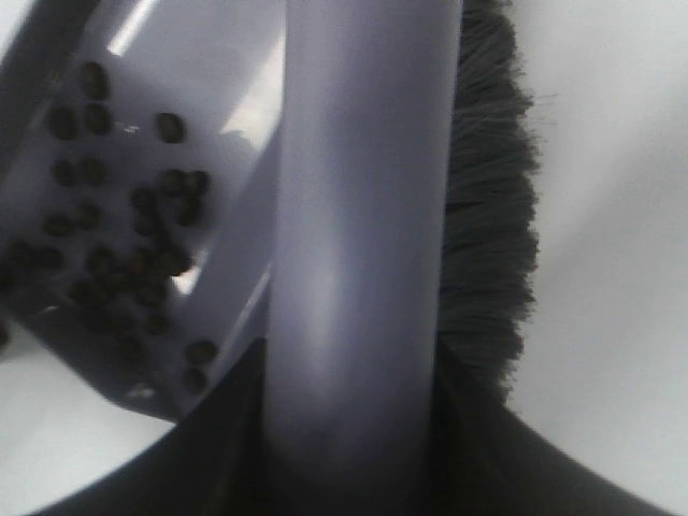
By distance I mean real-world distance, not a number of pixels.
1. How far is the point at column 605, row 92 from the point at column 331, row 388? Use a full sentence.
The distance of the point at column 605, row 92 from the point at column 331, row 388 is about 4.6 in.
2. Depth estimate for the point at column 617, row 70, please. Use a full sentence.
Measured from the camera, the point at column 617, row 70 is 5.9 in away.
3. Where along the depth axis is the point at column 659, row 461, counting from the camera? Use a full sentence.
The camera is separated from the point at column 659, row 461 by 6.3 in.
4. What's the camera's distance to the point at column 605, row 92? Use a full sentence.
Looking through the camera, the point at column 605, row 92 is about 6.0 in away.
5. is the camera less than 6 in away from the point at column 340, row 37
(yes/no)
Yes.
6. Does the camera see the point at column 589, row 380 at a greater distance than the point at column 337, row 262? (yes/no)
Yes.
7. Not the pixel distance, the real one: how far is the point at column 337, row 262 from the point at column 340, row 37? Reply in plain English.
Straight-line distance, the point at column 337, row 262 to the point at column 340, row 37: 1.5 in.
